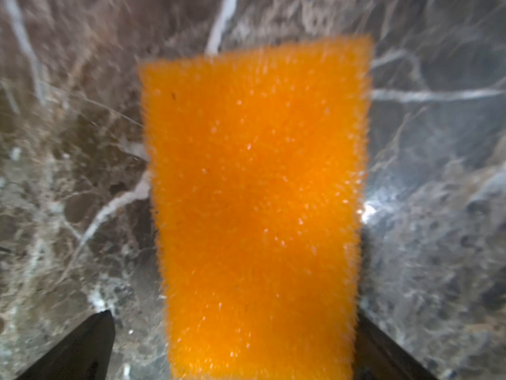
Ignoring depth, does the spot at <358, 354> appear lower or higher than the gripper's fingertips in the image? lower
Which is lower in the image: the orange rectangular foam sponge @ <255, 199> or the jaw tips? the jaw tips
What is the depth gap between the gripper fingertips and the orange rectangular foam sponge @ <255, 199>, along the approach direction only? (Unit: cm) 0.6 centimeters
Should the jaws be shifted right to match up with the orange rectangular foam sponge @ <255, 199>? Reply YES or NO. YES
